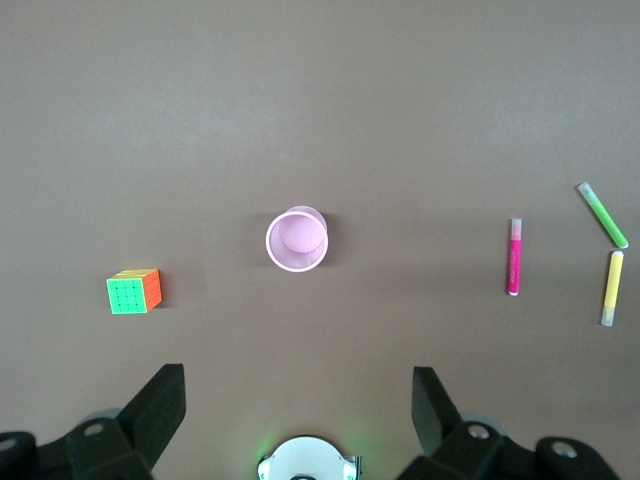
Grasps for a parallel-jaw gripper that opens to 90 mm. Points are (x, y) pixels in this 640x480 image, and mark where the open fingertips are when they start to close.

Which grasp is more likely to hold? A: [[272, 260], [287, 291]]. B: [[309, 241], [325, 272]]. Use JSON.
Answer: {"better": "B", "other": "finger_hits_object"}

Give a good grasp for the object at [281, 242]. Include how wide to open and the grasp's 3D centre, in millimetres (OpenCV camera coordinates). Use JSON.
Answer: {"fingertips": [[265, 250], [322, 263]], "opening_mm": 90, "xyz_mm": [-44, 20, 593]}

